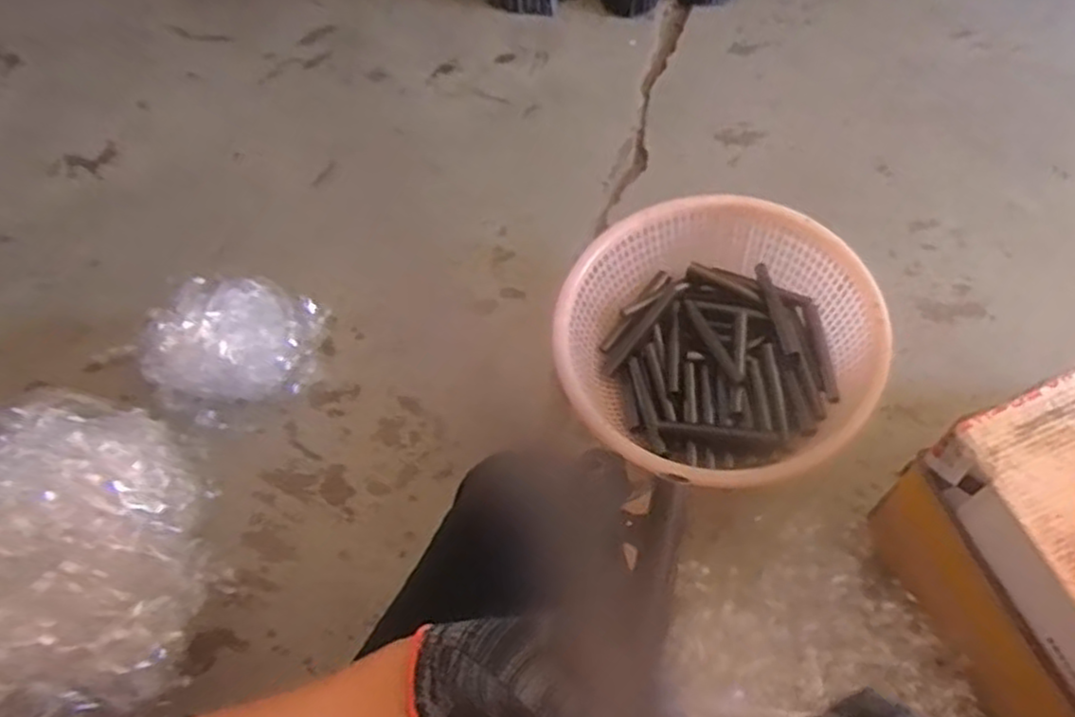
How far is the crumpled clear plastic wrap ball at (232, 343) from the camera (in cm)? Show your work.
Endpoints: (139, 345), (323, 344)
Physical size ≈ 24.1 cm
Size in pixels = √((323 − 139)² + (345 − 344)²) = 184 px
Focal length ≈ 750 px
Depth = focal length × physical size ÷ size in pixels = 750 × 24.1 ÷ 184 = 98.2 cm
